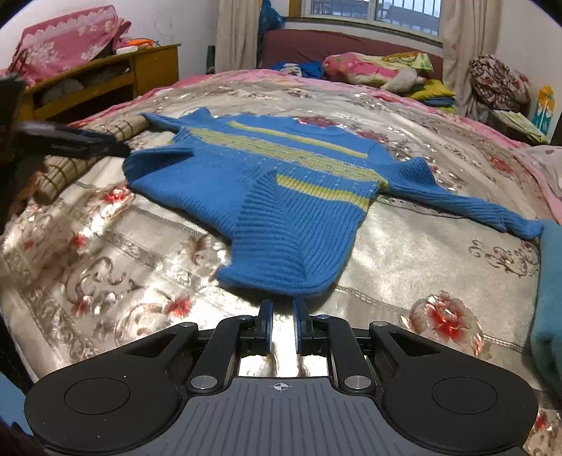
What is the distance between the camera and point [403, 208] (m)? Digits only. 0.307
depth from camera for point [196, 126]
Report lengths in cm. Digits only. 44.2
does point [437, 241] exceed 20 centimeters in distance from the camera Yes.
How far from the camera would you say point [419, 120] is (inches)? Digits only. 26.8
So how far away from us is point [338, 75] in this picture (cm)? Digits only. 153.1
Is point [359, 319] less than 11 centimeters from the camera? No.
